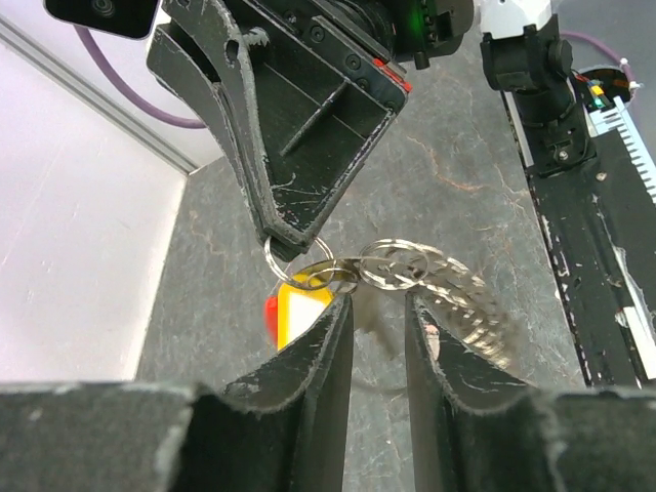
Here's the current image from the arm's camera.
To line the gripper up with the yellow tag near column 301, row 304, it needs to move 25 millimetres left.
